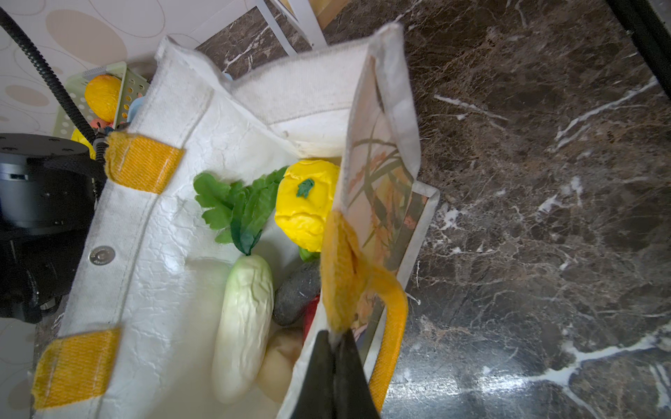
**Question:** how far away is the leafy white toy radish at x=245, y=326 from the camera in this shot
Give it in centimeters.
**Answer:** 22.0

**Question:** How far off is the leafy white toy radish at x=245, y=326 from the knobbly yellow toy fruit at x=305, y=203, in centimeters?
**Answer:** 14.0

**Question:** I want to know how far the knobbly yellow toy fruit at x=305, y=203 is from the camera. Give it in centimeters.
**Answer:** 15.6

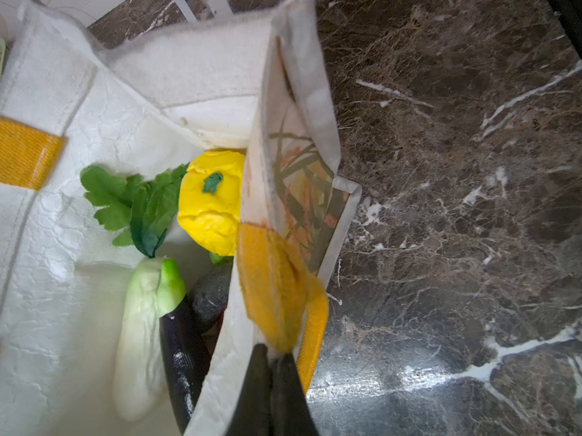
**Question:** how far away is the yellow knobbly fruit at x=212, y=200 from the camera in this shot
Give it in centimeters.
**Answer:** 13.6

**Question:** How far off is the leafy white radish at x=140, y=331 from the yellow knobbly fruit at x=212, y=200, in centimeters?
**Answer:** 14.2

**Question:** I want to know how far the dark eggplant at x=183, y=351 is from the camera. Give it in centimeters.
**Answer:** 18.6

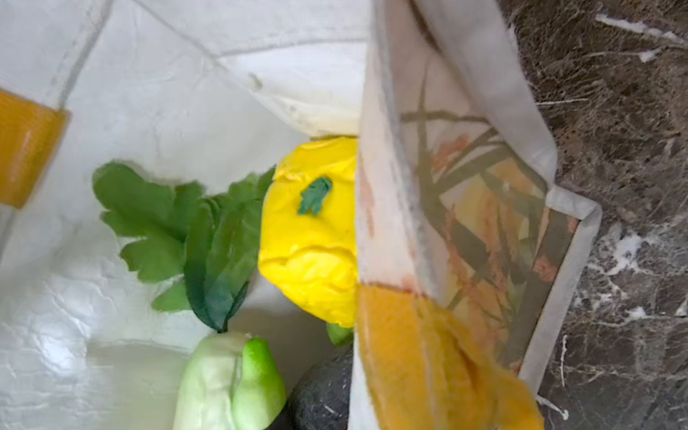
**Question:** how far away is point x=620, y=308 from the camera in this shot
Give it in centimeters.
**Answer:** 21.8

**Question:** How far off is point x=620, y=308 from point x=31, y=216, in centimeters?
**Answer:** 28.1

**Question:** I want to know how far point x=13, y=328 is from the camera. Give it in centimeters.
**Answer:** 21.3

